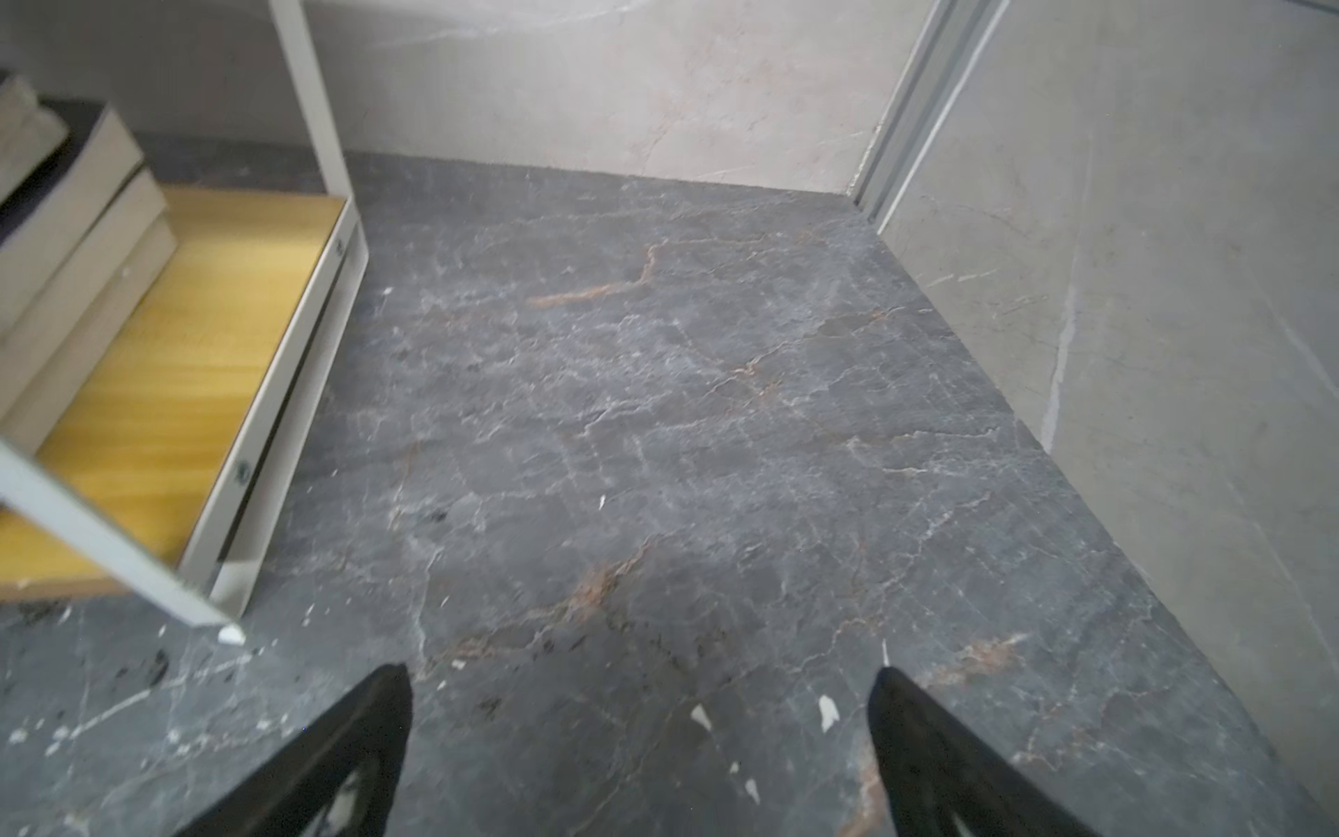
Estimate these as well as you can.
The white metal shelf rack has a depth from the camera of 11 cm.
